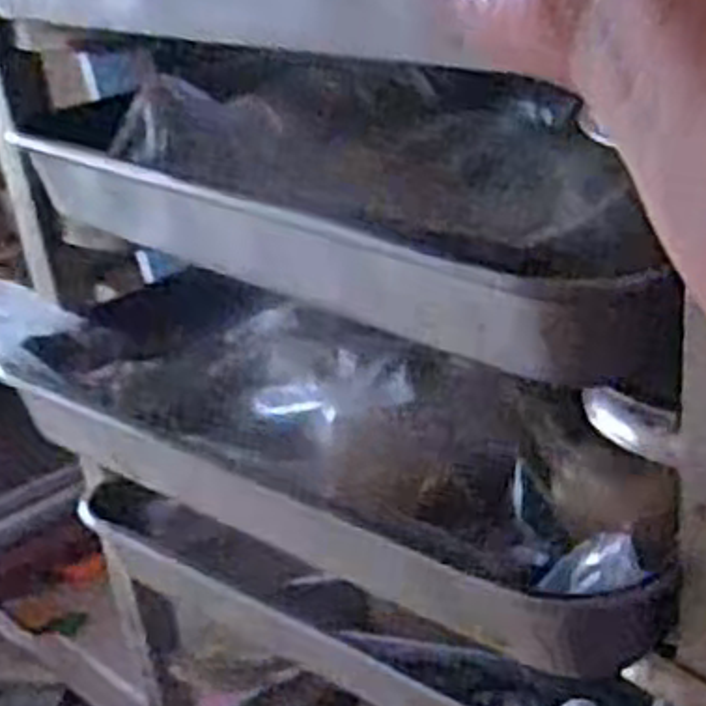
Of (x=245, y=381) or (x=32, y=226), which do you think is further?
(x=32, y=226)

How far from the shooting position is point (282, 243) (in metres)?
0.50

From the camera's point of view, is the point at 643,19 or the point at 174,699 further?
the point at 174,699

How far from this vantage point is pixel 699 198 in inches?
9.34

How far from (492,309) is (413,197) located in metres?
0.10

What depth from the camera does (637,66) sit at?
244 mm

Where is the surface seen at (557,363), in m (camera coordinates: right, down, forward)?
(0.073, 0.004, 0.433)

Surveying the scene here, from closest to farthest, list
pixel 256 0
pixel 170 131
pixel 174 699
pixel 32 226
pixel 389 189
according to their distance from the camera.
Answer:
pixel 256 0, pixel 389 189, pixel 170 131, pixel 32 226, pixel 174 699

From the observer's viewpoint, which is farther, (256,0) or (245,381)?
(245,381)

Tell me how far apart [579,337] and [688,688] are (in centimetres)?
13.0

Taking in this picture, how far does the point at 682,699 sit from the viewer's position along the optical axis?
415 millimetres

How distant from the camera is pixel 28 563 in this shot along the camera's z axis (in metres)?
1.18

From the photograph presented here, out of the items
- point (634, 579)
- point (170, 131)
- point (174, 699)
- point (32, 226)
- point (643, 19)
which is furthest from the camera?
point (174, 699)

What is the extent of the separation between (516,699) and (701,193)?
1.203 ft

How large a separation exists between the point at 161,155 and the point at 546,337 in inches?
9.14

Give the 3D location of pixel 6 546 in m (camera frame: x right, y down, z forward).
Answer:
(-0.329, 0.186, 1.182)

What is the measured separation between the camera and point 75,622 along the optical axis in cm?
112.9

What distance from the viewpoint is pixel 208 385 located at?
24.62 inches

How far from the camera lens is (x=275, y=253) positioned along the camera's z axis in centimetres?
50.1

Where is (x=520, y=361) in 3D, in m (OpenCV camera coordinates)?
(0.061, 0.003, 0.440)

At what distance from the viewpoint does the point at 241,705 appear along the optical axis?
2.947ft

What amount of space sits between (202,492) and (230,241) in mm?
116

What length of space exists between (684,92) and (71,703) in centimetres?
85.2
